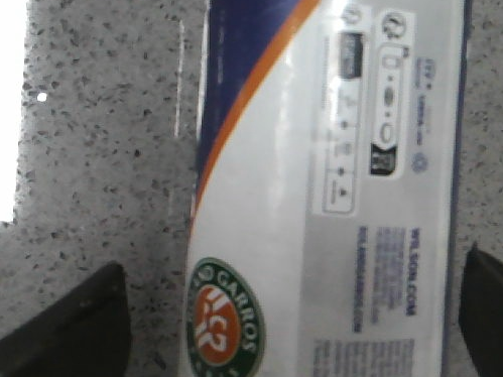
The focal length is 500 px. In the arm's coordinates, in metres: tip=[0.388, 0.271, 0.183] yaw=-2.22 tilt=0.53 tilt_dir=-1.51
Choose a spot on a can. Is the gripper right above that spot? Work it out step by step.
Can: pixel (333, 87)
Going straight down, the gripper lands at: (298, 294)
Gap right in the picture ≈ 0.001 m
Gap up in the picture ≈ 0.046 m
Picture right, in the arm's axes = (cos(yaw), sin(yaw)) = (cos(-2.22), sin(-2.22)) = (-0.605, -0.797)
Picture up, in the arm's axes = (-sin(yaw), cos(yaw)) = (0.797, -0.605)
Move = gap right × picture right + gap up × picture up = 0.001 × (-0.605, -0.797) + 0.046 × (0.797, -0.605) = (0.036, -0.029) m
Goal = tip + move = (0.388, 0.271) + (0.036, -0.029) = (0.424, 0.242) m
Distance to move = √(0.036² + (-0.029)²) = 0.046 m
Lined up (within 0.02 m)? 0.046 ≥ 0.02, so no
